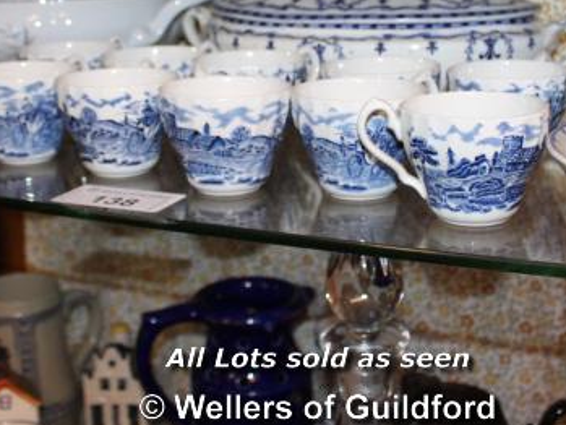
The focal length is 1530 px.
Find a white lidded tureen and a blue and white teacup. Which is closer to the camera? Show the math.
White lidded tureen: pixel (381, 12), depth: about 107.9 cm
Blue and white teacup: pixel (463, 150), depth: about 90.6 cm
Compare the depths: 90.6 < 107.9
Answer: blue and white teacup
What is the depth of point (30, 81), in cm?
107.3
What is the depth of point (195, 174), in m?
1.007
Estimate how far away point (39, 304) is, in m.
1.315
